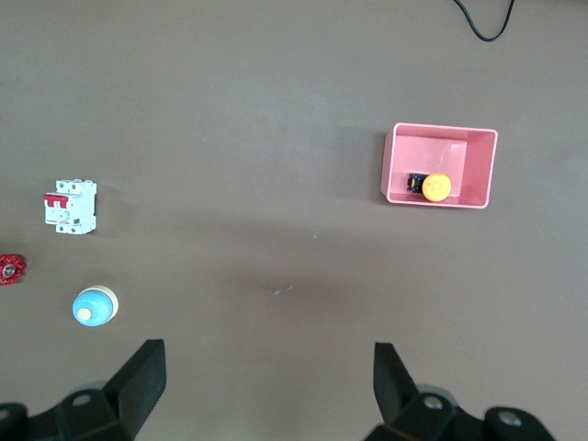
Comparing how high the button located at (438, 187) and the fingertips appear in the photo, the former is higher.
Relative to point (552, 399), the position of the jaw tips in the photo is higher.
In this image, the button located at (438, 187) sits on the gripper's right.
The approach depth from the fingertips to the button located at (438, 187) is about 32.2 cm.
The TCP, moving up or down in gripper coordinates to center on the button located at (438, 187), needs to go 6.9 cm up.
